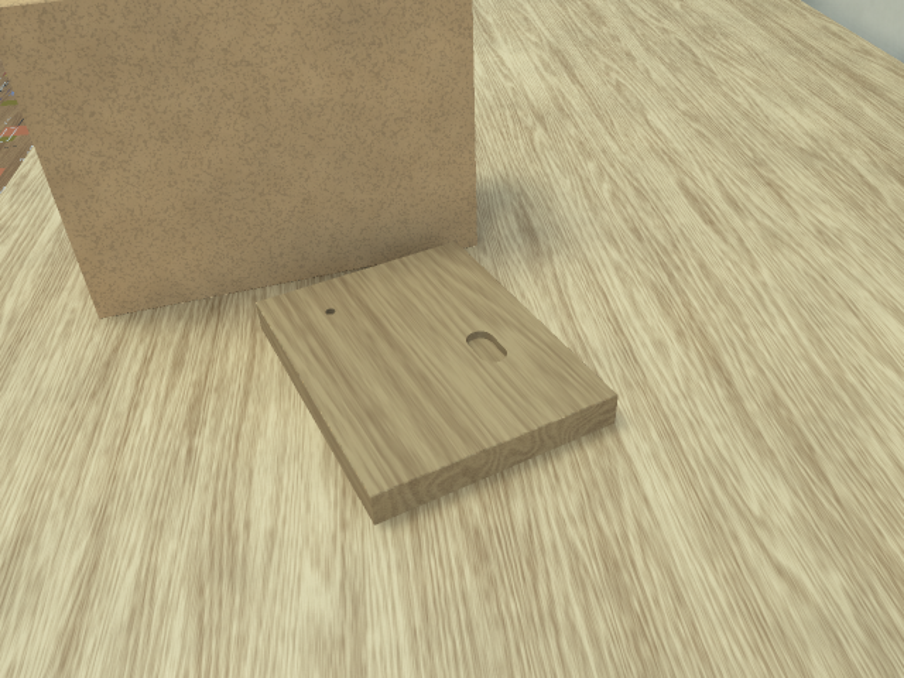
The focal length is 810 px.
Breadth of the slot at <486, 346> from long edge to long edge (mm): 15
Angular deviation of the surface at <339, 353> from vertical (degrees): 90
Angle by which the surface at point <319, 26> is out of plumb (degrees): 0
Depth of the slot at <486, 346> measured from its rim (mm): 5
